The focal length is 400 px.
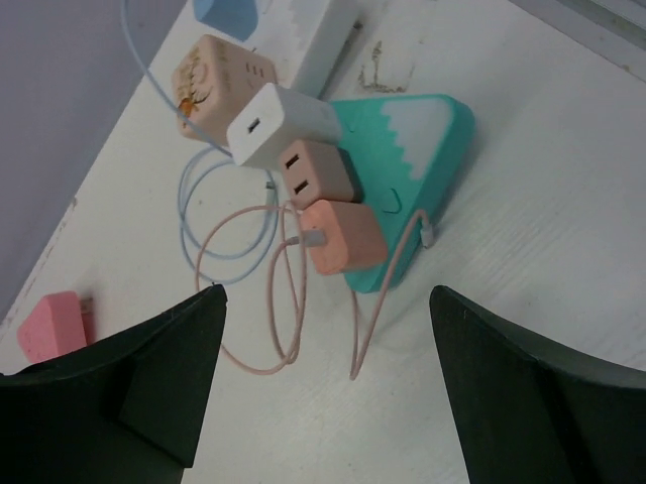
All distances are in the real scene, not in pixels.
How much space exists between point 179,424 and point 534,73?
0.271 meters

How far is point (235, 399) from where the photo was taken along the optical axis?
1.157 ft

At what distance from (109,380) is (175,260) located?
13.97 inches

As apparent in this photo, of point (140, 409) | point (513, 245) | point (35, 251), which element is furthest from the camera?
point (35, 251)

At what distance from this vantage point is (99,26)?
1.394ft

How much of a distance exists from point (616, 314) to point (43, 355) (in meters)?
0.553

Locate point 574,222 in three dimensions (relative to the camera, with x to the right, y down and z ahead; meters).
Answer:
(0.143, -0.015, 0.231)

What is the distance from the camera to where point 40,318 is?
448 millimetres

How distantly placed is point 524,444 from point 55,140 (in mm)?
580

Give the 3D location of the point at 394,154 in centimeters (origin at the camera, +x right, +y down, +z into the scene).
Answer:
(3.9, -5.8, 24.5)

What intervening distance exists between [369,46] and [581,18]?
14.2 cm

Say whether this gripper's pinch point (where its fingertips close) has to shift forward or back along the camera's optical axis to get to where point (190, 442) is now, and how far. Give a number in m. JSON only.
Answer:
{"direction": "back", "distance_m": 0.034}

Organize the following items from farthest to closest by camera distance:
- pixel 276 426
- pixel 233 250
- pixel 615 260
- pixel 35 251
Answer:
pixel 35 251, pixel 233 250, pixel 276 426, pixel 615 260

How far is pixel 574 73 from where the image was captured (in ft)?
0.774

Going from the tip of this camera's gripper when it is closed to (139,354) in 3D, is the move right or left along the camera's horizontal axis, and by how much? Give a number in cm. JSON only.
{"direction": "left", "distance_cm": 3.9}

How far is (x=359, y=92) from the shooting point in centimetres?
31.0

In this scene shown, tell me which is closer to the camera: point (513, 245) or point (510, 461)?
point (510, 461)

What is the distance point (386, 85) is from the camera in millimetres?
299

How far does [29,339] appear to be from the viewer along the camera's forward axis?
0.478 m

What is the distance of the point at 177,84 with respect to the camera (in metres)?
0.287

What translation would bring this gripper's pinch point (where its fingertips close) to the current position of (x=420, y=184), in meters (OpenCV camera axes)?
(0.054, -0.056, 0.085)

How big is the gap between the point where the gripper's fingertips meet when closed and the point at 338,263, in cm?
7.4

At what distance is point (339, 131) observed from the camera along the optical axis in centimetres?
26.8

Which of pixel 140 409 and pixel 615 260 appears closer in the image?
pixel 140 409

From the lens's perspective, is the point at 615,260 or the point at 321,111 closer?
the point at 615,260

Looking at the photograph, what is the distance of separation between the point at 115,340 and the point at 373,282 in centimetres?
18.3

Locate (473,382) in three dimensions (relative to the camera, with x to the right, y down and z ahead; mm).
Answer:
(39, 37, 108)
